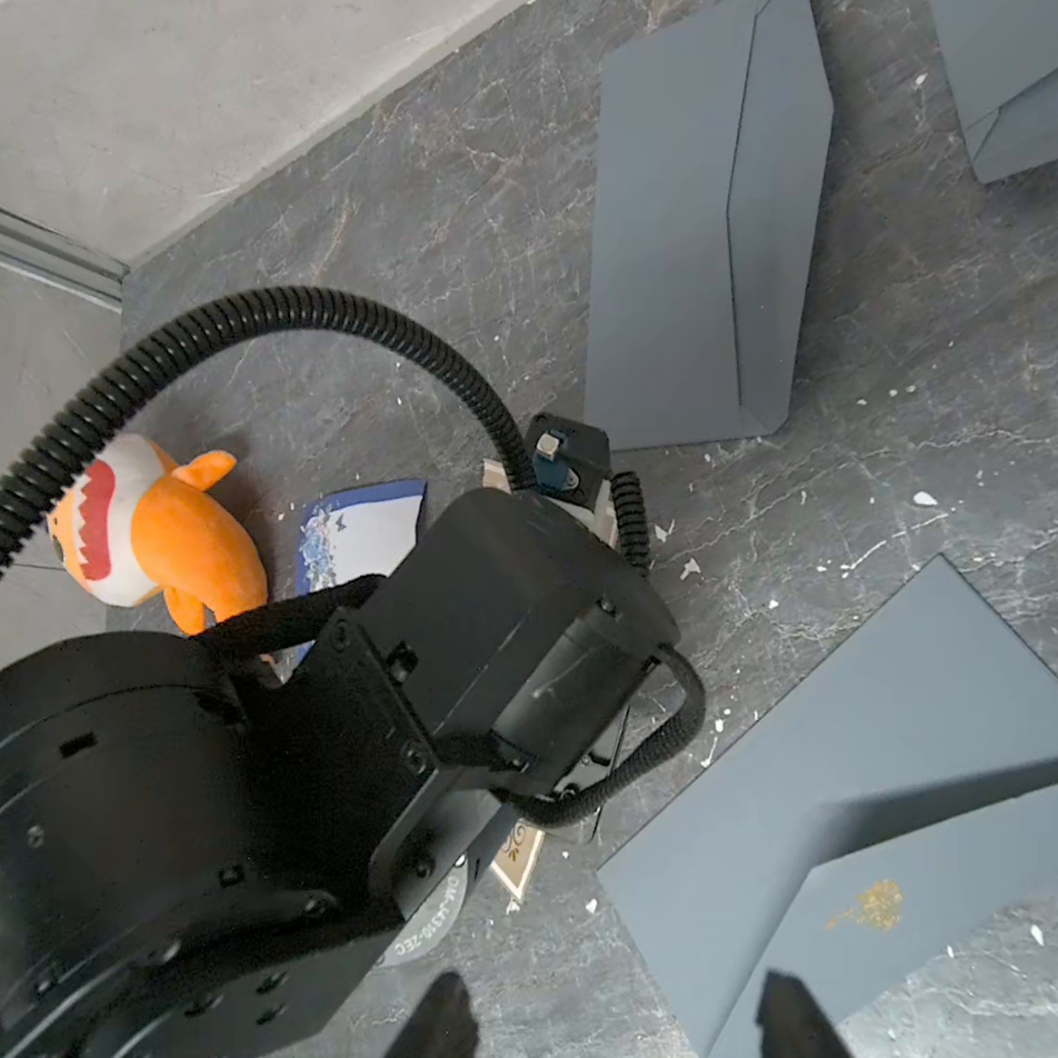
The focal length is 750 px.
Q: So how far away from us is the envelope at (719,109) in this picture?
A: 38.3 centimeters
